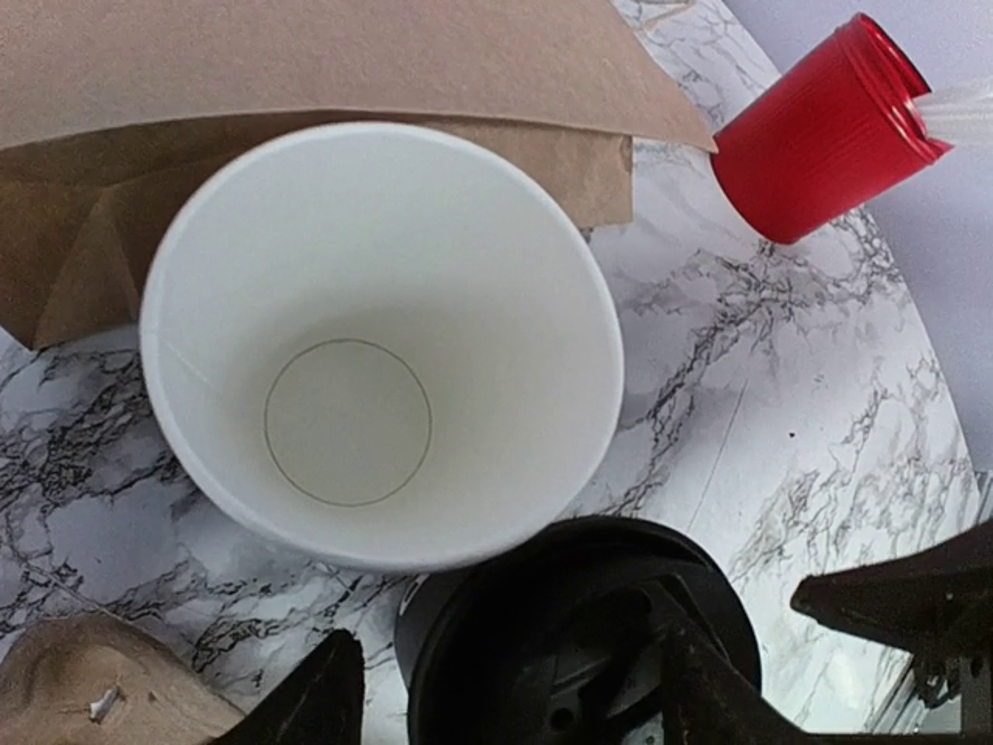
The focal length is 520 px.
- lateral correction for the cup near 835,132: right
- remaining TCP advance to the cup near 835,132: 23.2 centimeters
